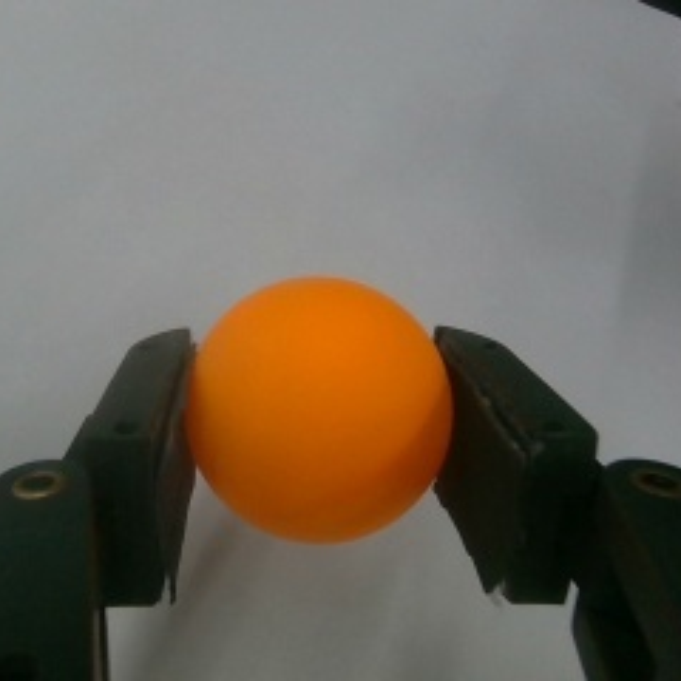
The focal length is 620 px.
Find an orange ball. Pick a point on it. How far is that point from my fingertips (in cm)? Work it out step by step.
Where the fingertips would meet: pixel (305, 381), depth ≈ 11.4 cm
Orange ball: pixel (322, 395), depth ≈ 6.9 cm
Ahead = object depth - fingertip depth = 6.9 - 11.4 = -4.5 cm
Right of the fingertips ≈ -0.2 cm
Down from the fingertips ≈ -0.1 cm
Distance = √(ahead² + right² + down²) = √((-4.5)² + (-0.2)² + (-0.1)²) = 4.5 cm
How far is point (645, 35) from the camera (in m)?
0.307
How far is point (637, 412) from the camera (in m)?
0.175
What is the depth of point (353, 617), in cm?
13.2
